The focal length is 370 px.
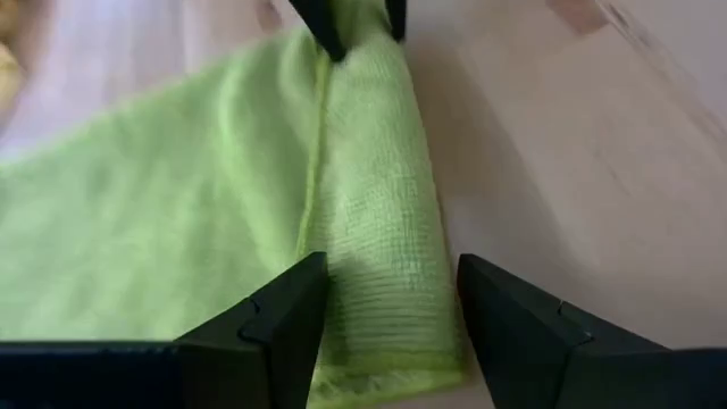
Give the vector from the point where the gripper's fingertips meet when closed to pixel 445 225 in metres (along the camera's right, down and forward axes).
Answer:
(0.017, -0.013, 0.015)

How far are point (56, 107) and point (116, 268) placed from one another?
0.135 meters

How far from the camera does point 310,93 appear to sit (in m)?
0.151

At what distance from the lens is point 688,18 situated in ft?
0.417

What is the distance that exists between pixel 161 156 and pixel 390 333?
13.9cm

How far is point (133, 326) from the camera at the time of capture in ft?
0.479

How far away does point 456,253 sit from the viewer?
121mm

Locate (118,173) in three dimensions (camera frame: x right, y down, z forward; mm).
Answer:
(-121, -17, 178)

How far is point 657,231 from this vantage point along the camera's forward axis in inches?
4.18

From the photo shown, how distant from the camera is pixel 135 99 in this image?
19.4cm

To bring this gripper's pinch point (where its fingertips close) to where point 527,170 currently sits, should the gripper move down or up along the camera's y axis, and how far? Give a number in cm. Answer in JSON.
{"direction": "up", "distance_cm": 3.2}

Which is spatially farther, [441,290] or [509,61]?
[509,61]

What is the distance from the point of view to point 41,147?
0.205m

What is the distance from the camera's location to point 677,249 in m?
0.103

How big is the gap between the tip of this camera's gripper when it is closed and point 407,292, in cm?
0.8

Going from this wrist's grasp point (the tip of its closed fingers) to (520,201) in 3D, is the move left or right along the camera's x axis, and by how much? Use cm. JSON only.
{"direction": "right", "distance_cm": 4.1}

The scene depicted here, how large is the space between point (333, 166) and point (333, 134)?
0.043 feet

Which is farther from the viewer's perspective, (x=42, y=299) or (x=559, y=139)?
(x=42, y=299)

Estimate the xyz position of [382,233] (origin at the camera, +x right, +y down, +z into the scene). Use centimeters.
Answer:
(0.5, 0.8, 11.1)

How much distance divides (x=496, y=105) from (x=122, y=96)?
202 millimetres

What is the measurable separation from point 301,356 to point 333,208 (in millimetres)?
56

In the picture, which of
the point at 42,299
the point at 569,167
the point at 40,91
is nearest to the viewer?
the point at 569,167

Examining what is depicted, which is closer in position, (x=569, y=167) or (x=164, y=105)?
(x=569, y=167)

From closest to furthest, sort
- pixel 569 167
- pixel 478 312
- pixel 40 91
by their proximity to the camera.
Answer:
pixel 478 312, pixel 569 167, pixel 40 91

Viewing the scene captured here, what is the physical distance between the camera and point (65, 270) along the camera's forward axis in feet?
0.551

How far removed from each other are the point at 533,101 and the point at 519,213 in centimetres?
4.4

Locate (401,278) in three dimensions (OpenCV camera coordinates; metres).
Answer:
(0.010, 0.020, 0.105)
